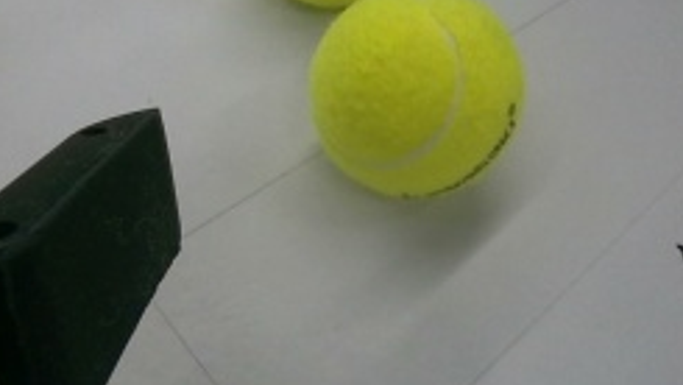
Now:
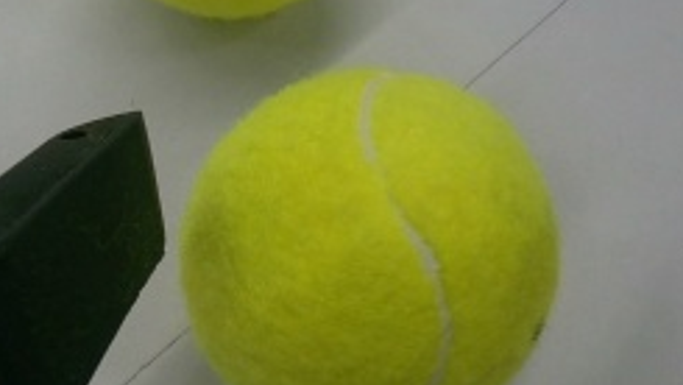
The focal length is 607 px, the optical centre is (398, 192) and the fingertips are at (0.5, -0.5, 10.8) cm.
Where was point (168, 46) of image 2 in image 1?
[286, 25]
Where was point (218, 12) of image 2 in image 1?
out of view
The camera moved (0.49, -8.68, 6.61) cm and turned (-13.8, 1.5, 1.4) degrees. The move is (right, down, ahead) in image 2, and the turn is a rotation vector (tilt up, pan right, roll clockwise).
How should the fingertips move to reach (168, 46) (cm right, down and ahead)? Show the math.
In image 1: (286, 25)
Lens distortion: small
Corrected for the turn = (286, 25) rotated by (13.8, -1.5, -1.4) degrees = (250, -145)
Disparity in y = -145 − 46 = -191 px
Pixels from centre = -145 − 192 = -337 px
Depth = (focal length × move down − pixels from centre × move ahead) ÷ disparity = (607 × (-8.68) − (-337) × 6.61) ÷ (-191) = (-5268.76 − (-2227.57)) ÷ (-191) = -3041.19 ÷ (-191) = 15.9 cm
Right of the camera = (x − centre x) × depth ÷ focal length = (168 − 398) × 15.9 ÷ 607 = -6.0 cm
Down from the camera = (y − centre y) × depth ÷ focal length = (46 − 192) × 15.9 ÷ 607 = -3.8 cm
Offset = (right, down, depth) − fingertips = (-6.0, -3.8, 15.9) − (0.5, -0.5, 10.8) = (-6.5, -3.3, 5.1) cm
If I closed now, would that point be between the fingertips? no
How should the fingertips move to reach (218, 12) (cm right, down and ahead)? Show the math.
In image 1: out of view, so can't triangulate
Estimated depth ≈ 14.2 cm
Right of the camera = (x − centre x) × depth ÷ focal length = (218 − 398) × 14.2 ÷ 607 = -4.2 cm
Down from the camera = (y − centre y) × depth ÷ focal length = (12 − 192) × 14.2 ÷ 607 = -4.2 cm
Offset = (right, down, depth) − fingertips = (-4.2, -4.2, 14.2) − (0.5, -0.5, 10.8) = (-4.7, -3.7, 3.4) cm
If I closed now, would that point be between the fingertips? no
